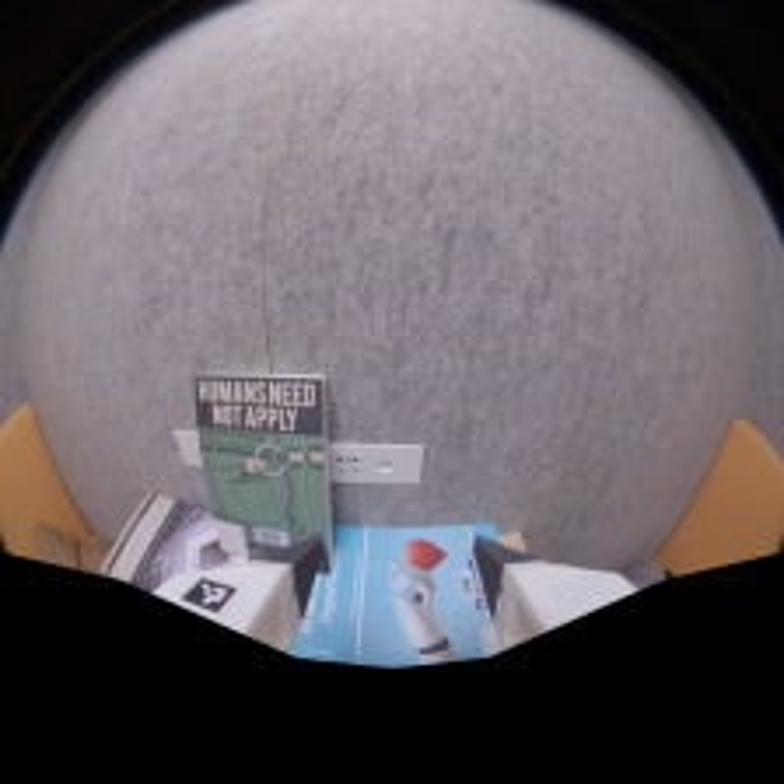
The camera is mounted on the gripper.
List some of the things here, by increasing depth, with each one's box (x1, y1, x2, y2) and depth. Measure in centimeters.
- blue book: [290, 522, 500, 668]; 26.1 cm
- green book: [196, 374, 332, 564]; 26.4 cm
- white power outlet: [329, 441, 424, 483]; 30.8 cm
- white power outlet: [175, 430, 203, 466]; 31.1 cm

